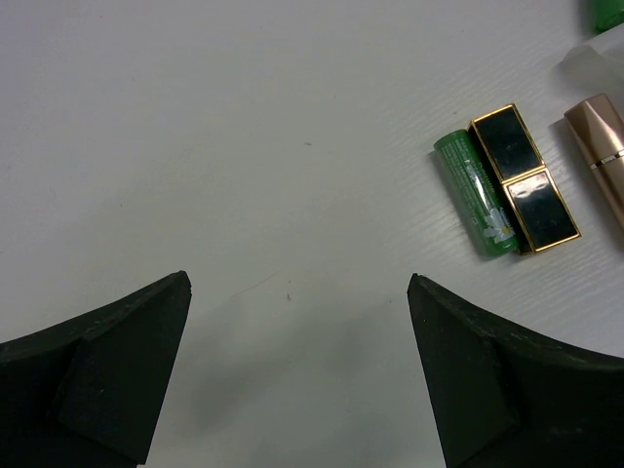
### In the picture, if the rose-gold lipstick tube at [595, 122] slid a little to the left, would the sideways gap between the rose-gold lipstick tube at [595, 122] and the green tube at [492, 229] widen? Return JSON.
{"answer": "no"}

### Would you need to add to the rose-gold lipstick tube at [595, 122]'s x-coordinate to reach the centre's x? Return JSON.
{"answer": "no"}

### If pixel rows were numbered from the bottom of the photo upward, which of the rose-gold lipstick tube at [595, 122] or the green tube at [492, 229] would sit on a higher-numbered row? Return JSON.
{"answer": "the rose-gold lipstick tube"}

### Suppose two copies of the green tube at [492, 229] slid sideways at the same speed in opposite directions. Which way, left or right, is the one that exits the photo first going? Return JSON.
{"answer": "right"}

